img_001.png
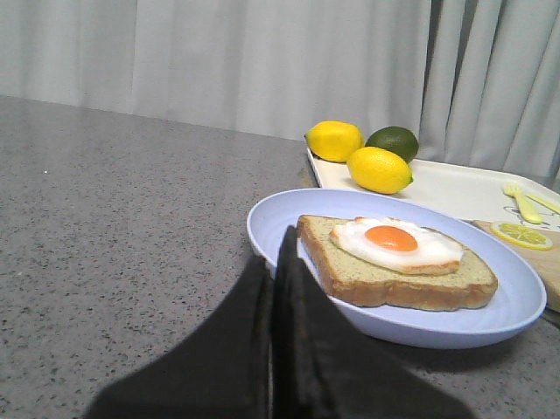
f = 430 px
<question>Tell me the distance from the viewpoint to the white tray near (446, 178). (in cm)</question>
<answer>Roughly 67.8 cm from the viewpoint.</answer>
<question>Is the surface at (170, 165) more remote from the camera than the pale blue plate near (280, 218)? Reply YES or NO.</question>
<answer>YES</answer>
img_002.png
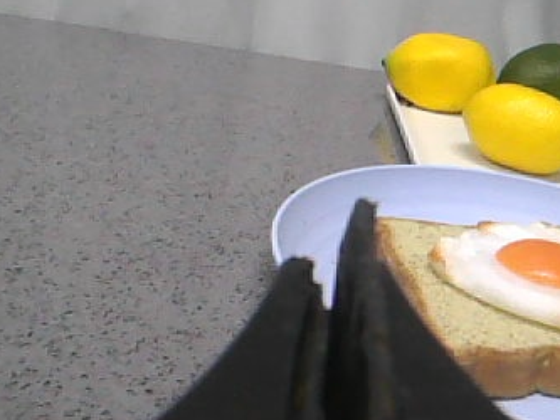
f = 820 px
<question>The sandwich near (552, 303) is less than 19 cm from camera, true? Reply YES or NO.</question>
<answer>NO</answer>
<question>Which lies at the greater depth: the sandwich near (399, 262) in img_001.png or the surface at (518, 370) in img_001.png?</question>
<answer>The sandwich near (399, 262) in img_001.png is more distant.</answer>
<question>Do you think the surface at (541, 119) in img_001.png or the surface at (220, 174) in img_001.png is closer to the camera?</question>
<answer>The surface at (220, 174) in img_001.png is closer.</answer>
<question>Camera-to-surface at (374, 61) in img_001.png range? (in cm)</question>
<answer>I'd estimate 74.9 cm.</answer>
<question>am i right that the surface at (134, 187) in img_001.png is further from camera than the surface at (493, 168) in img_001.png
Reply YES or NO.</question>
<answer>NO</answer>
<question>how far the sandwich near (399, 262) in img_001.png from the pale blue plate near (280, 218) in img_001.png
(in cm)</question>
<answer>Close to 11.8 cm.</answer>
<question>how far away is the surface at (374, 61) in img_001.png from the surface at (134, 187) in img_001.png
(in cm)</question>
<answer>Best guess: 48.9 cm.</answer>
